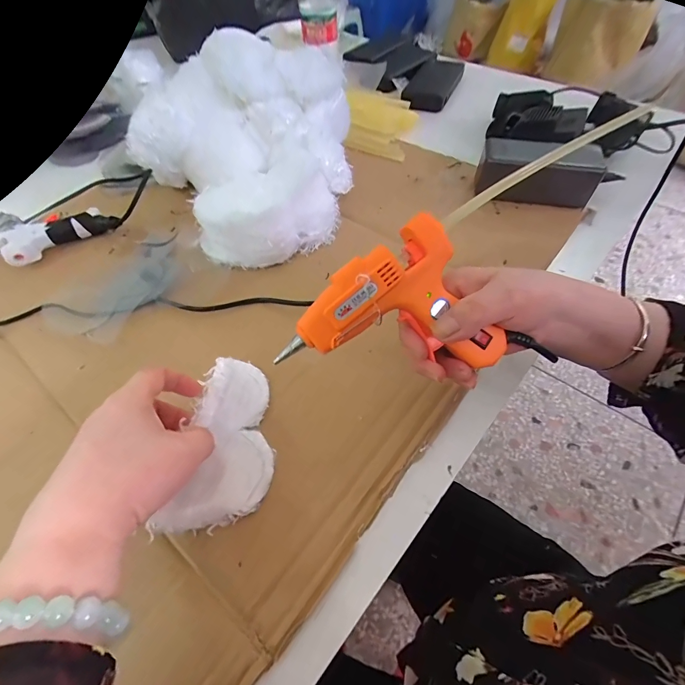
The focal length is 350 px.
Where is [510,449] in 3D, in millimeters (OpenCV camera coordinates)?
(501, 317, 1052)

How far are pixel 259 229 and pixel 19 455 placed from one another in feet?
0.924

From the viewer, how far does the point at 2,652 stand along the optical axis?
12.3cm

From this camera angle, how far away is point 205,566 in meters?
0.237

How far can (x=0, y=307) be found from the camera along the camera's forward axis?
38.1cm

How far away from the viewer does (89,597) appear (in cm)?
14.3

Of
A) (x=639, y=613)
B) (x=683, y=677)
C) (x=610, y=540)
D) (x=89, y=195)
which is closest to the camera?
(x=683, y=677)

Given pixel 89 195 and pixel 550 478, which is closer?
pixel 89 195

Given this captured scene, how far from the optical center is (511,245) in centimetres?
40.9

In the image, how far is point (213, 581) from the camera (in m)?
0.232

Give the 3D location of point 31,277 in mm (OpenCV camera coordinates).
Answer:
(-356, -74, 405)

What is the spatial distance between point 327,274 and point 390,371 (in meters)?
0.143

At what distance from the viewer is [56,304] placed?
370 millimetres

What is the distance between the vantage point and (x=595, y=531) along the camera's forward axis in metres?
0.923

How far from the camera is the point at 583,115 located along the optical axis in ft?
1.617

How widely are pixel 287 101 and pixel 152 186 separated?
0.705 ft

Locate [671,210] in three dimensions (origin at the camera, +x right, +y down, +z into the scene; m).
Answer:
(1.499, -0.602, 1.610)

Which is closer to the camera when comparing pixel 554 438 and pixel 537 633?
pixel 537 633

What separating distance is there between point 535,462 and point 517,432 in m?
0.096

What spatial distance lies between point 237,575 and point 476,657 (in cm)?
18.2

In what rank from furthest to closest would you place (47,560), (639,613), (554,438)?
(554,438)
(639,613)
(47,560)

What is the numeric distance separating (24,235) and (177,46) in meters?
0.663

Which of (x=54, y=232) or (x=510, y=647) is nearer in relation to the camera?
(x=510, y=647)
